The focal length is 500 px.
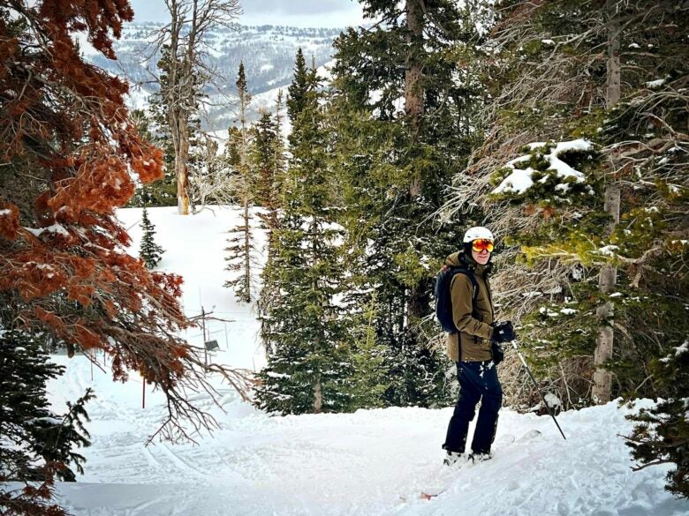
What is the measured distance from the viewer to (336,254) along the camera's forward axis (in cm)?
1638

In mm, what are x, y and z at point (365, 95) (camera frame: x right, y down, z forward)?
(582, -4561, 14117)

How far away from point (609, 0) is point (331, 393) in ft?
44.7

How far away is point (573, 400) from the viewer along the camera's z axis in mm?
9039

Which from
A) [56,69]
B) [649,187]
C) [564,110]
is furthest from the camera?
[564,110]

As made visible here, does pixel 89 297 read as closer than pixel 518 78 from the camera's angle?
Yes

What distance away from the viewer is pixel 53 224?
490 cm

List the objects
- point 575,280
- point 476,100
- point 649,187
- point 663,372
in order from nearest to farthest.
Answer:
point 663,372 < point 649,187 < point 575,280 < point 476,100

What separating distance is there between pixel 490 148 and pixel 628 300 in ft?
23.9

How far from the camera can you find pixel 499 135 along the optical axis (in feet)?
31.4

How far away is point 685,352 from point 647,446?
603 mm

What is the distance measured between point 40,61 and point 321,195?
1137 cm

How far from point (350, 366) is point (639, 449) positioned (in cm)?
1414

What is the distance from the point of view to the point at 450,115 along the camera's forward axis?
46.0 feet

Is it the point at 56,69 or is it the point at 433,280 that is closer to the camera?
the point at 56,69

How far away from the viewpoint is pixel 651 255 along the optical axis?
538 cm

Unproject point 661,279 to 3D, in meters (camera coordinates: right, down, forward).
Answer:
(3.99, 0.27, 6.33)

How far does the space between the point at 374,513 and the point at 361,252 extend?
35.1ft

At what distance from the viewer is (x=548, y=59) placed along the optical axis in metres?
7.04

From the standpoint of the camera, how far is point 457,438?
5461 mm

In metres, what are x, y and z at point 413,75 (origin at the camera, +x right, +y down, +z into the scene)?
(1.89, -4.98, 13.70)

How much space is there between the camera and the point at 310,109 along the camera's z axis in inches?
611
